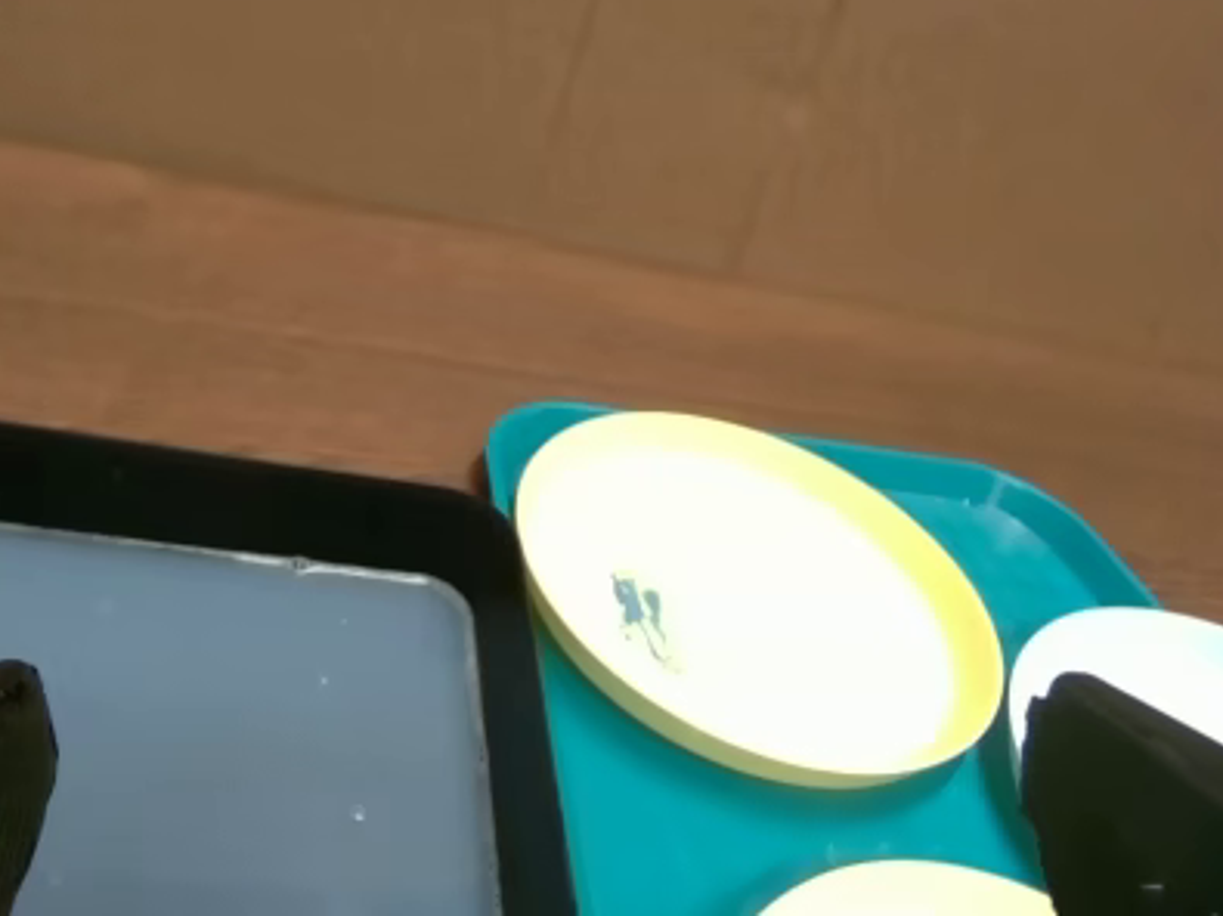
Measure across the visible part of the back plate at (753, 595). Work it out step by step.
Real size ≈ 17.9 cm
Edge pixels: (522, 487), (990, 721)
Apparent size = sqrt((990 - 522)^2 + (721 - 487)^2) = 523 px
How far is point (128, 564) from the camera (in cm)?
30.4
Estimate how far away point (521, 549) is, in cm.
32.2
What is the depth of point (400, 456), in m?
0.41
